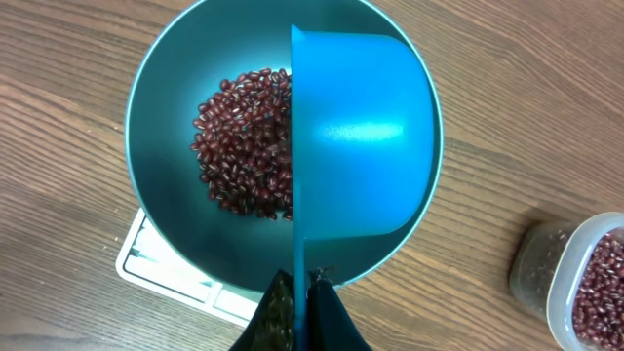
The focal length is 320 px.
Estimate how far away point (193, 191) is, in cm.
20.3
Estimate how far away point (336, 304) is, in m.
0.072
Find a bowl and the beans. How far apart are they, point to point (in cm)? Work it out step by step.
Bowl: pixel (161, 128), depth ≈ 18.1 cm
Beans: pixel (245, 141), depth ≈ 21.4 cm
Difference across the image ≈ 4.2 cm
Depth difference = 21.4 − 18.1 = 3.3 cm
Total distance = √(difference across the image² + depth difference²) = √(4.2² + 3.3²) = 5.3 cm
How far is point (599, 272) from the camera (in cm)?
27.9
